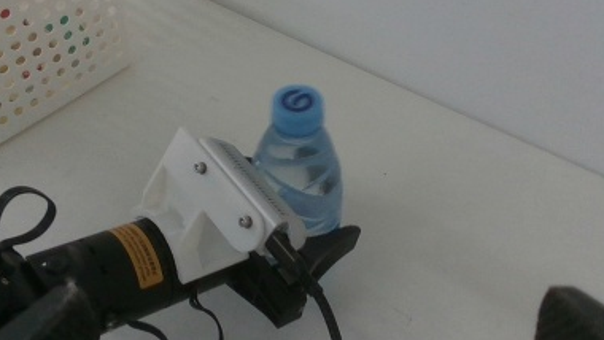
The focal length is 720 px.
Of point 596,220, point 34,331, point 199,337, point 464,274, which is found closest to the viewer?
point 34,331

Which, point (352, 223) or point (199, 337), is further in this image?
point (352, 223)

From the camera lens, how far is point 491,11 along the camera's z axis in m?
0.577

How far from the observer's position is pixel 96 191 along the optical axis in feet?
1.911

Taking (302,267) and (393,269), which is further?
(393,269)

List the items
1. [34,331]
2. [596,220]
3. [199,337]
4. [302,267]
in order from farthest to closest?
1. [596,220]
2. [199,337]
3. [302,267]
4. [34,331]

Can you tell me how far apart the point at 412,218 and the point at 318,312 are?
117 mm

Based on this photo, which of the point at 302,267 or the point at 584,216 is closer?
the point at 302,267

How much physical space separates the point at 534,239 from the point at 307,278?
24.2cm

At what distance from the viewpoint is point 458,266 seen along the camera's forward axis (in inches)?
21.68

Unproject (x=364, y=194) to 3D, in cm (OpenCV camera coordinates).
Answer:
(5.1, 2.0, 59.4)

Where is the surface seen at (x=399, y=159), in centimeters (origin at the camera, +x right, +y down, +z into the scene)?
(8.4, -0.9, 62.3)

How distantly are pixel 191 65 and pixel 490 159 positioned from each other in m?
0.293

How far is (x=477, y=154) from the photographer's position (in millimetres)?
632

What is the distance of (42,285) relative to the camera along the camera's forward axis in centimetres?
36.8

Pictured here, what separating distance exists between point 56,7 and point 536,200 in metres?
0.421

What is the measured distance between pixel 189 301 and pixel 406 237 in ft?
0.608

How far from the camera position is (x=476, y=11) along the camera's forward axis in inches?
23.03

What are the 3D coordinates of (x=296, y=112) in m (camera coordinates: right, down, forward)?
(-0.003, -0.034, 0.422)

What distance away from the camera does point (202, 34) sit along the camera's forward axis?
73.0 centimetres

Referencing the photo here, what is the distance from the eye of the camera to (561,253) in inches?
22.20

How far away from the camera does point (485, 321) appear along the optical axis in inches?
20.50

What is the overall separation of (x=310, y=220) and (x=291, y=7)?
1.009ft
